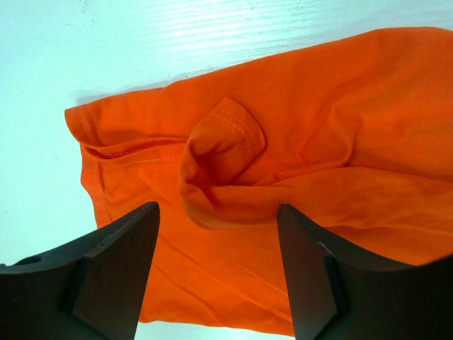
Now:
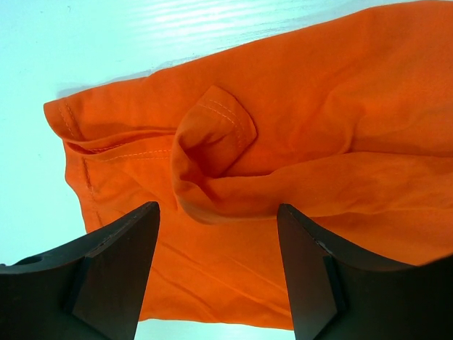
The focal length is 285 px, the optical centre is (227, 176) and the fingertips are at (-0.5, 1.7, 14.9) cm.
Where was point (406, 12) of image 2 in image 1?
[410, 36]
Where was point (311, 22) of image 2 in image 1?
[321, 40]
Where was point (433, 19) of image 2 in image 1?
[435, 44]
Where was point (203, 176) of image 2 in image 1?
[210, 183]
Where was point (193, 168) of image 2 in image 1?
[200, 174]
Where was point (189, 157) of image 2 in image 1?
[198, 164]
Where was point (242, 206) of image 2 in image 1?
[246, 212]
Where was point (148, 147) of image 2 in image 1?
[162, 154]
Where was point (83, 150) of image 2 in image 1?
[100, 155]
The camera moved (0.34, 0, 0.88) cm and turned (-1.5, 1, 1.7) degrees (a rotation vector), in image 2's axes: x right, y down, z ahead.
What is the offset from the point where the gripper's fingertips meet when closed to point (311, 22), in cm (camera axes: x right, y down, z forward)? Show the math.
Same point in image 1: (321, 40)
Lens distortion: small
Without the rotation = (321, 40) rotated by (1.5, -1, -1.7) degrees = (312, 29)
Parallax in y = 29 − 22 = 7 px, too small to triangulate
Depth ≈ 17.4 cm
Right of the camera ≈ 5.2 cm
Down from the camera ≈ -9.6 cm
Offset = (right, down, depth) − fingertips = (5.2, -9.6, 17.4) − (-0.5, 1.7, 14.9) = (5.7, -11.3, 2.5) cm
Between the fingers? no
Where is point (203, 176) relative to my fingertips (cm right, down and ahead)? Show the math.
Same point in image 1: (210, 183)
Lens distortion: small
Without the rotation = (210, 183) rotated by (1.5, -1, -1.7) degrees = (205, 176)
Parallax in x = 205 − 203 = 2 px, too small to triangulate
Depth ≈ 19.6 cm
Right of the camera = (x − centre x) × depth ÷ focal length = (203 − 227) × 19.6 ÷ 285 = -1.7 cm
Down from the camera = (y − centre y) × depth ÷ focal length = (176 − 176) × 19.6 ÷ 285 = 0.0 cm
Offset = (right, down, depth) − fingertips = (-1.7, 0.0, 19.6) − (-0.5, 1.7, 14.9) = (-1.2, -1.7, 4.7) cm
Between the fingers? no
